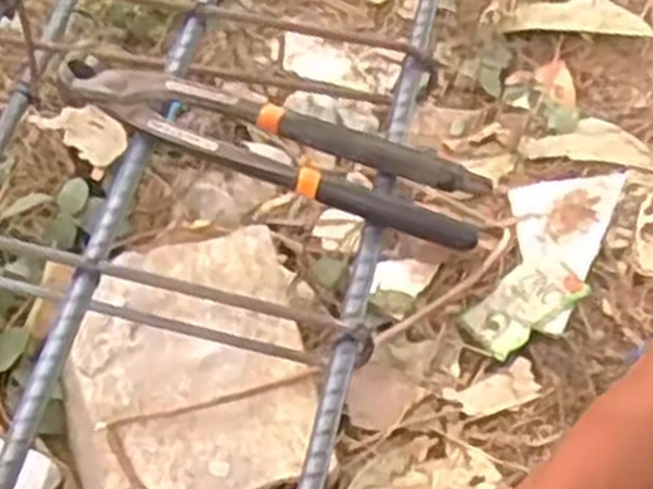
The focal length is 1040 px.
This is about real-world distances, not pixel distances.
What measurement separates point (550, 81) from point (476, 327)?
0.216 metres

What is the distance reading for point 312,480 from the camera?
44.4cm

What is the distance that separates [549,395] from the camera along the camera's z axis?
2.142ft

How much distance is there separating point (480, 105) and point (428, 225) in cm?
28.8

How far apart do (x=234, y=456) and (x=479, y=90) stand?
13.55 inches

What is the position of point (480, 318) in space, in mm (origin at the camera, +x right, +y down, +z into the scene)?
(101, 48, 675)

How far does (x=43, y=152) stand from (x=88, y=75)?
8.19 inches

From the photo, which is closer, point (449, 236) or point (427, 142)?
point (449, 236)

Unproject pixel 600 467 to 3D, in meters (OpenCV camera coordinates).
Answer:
(0.091, 0.074, 0.344)

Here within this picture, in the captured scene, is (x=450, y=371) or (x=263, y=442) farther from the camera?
(x=450, y=371)

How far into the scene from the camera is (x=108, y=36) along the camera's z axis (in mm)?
779

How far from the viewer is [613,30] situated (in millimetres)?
787

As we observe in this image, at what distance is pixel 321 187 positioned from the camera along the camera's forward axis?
50.5 cm

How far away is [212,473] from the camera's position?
58.0cm

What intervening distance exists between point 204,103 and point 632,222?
337mm

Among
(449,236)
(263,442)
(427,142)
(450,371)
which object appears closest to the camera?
(449,236)

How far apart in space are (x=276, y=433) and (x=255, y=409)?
1.8 centimetres

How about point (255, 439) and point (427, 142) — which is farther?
point (427, 142)

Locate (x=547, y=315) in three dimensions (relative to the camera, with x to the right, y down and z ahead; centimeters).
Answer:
(14.2, 4.5, 66.6)

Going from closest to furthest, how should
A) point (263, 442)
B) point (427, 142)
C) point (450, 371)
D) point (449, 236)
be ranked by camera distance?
point (449, 236)
point (263, 442)
point (450, 371)
point (427, 142)

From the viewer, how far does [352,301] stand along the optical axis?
1.612 feet

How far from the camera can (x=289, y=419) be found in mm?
596

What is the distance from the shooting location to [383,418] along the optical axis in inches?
25.08
